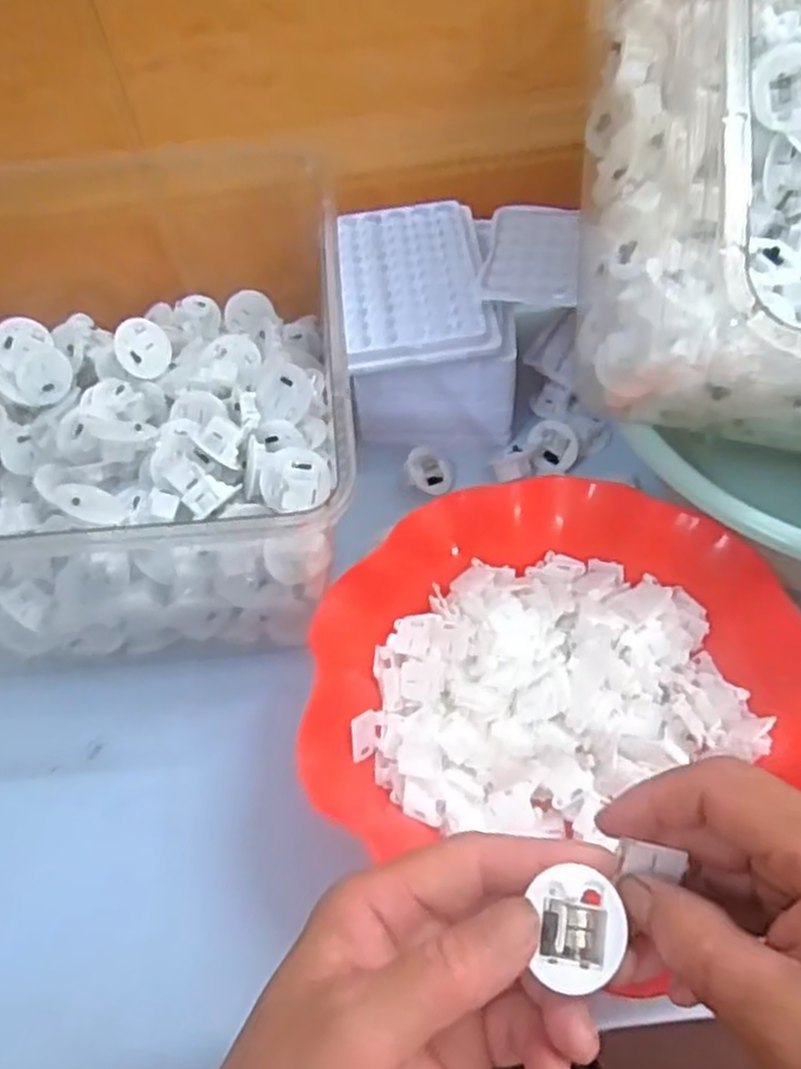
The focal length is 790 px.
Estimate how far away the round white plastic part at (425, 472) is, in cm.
49.5
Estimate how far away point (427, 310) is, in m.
0.467
